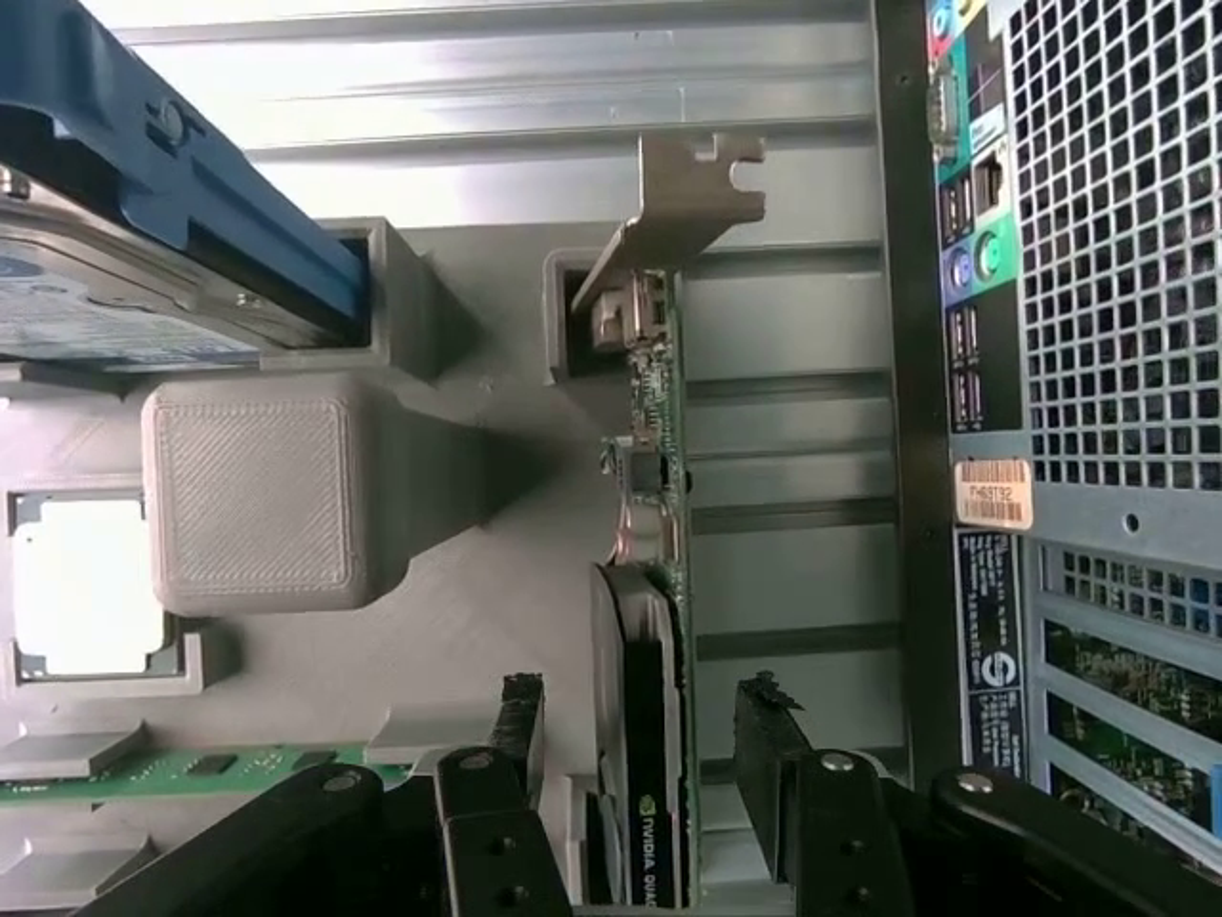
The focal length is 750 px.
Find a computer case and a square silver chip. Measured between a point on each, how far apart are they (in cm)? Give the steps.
Computer case: at (1108, 285), depth ≈ 15.3 cm
Square silver chip: at (77, 581), depth ≈ 21.1 cm
Offset across the image ≈ 26.3 cm
Depth offset = 21.1 − 15.3 = 5.8 cm
Distance = √(offset across the image² + depth offset²) = √(26.3² + 5.8²) = 26.9 cm
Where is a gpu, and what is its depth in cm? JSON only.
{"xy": [646, 803], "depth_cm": 15.4}
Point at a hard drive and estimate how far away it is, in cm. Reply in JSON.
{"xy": [98, 285], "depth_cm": 12.5}
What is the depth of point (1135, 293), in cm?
14.2
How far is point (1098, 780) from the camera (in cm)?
19.3
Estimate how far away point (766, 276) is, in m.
0.235
